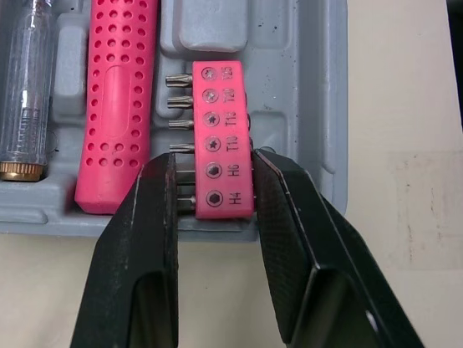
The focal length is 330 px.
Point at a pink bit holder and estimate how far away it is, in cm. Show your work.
Location: (220, 113)
Edges: (221, 61), (224, 218)
Size in pixels = √((224 - 221)² + (218 - 61)²) = 157 px
True size ≈ 4.8 cm
Depth = focal length × true size / size in pixels = 330 × 4.8 / 157 = 10.1 cm
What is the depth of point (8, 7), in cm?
10.6
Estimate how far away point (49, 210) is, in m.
0.097
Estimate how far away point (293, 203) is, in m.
0.067
